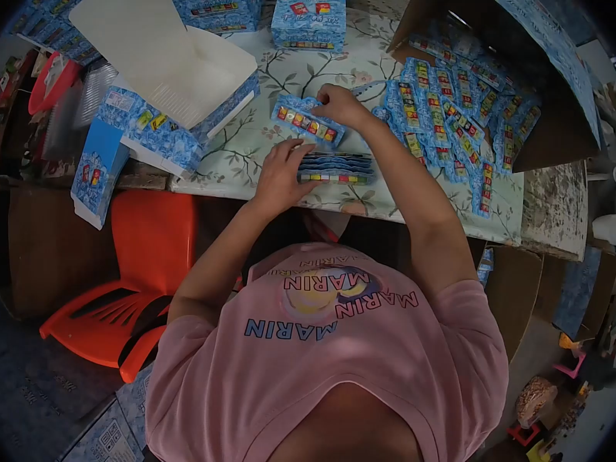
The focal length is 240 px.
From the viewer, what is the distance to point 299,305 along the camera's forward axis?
24.6 cm

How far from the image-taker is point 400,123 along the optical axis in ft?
1.379

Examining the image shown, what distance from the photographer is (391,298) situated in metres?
0.234

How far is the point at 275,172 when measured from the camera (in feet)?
1.193

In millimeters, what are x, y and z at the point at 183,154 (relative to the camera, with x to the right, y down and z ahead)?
(-232, -146, 384)

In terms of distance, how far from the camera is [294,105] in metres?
0.412

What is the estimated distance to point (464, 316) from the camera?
0.627ft

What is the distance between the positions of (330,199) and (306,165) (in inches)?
3.61

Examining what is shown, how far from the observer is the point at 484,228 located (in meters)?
0.451

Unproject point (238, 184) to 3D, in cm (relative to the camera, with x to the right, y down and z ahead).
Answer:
(-13.5, -9.3, 44.6)

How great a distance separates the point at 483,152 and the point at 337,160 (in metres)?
0.395

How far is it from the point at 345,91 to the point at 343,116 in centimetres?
5.6

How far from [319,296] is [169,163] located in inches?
14.43

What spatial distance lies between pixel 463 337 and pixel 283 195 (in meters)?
0.311

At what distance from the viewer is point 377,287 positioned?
253 mm

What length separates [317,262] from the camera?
35.9cm

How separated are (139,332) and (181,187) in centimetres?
33.7

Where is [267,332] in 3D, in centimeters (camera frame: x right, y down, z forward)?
(-3.9, 9.9, 21.3)
